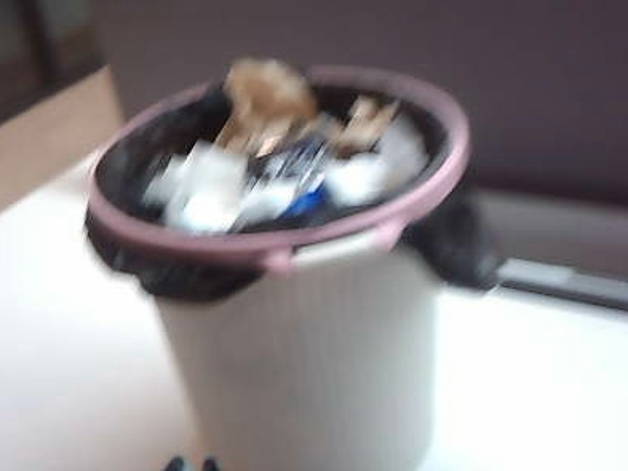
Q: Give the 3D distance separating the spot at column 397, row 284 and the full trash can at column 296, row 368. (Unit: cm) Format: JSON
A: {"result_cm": 7.9}
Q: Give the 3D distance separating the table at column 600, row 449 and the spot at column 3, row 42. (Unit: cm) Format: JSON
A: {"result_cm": 363.2}
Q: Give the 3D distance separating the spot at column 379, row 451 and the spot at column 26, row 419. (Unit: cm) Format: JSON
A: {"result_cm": 33.1}
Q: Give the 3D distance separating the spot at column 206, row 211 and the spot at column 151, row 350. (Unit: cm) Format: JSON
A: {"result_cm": 29.5}
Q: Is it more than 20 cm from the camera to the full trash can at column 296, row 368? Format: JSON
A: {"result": true}
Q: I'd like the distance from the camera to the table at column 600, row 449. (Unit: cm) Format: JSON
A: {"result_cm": 56.5}
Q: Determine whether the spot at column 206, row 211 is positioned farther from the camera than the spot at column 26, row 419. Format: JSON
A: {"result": false}
